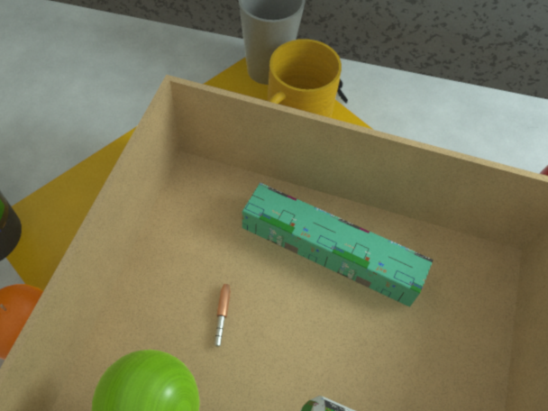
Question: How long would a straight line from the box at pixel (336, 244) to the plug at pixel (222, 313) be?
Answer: 130 mm

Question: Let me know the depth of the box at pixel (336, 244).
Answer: 553 mm

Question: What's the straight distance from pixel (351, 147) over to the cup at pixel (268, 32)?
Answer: 176 mm

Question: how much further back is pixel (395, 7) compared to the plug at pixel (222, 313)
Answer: 201 mm

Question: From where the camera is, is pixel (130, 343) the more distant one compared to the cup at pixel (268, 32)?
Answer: No

